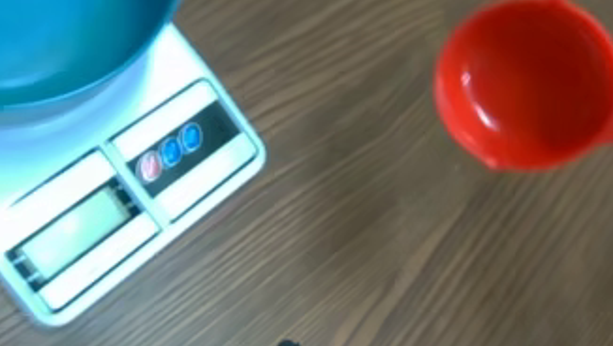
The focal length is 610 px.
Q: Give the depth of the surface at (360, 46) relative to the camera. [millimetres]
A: Looks like 424 millimeters.
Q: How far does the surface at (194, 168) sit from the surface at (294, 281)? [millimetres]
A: Close to 88 millimeters.
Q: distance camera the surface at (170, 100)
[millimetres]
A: 333 millimeters or so.
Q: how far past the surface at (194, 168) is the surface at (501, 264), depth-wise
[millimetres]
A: Approximately 85 millimeters.
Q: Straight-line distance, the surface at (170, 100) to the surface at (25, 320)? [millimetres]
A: Approximately 135 millimeters.
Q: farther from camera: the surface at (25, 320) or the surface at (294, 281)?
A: The farther one is the surface at (294, 281).
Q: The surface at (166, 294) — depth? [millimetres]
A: The surface at (166, 294) sits about 325 millimeters away.
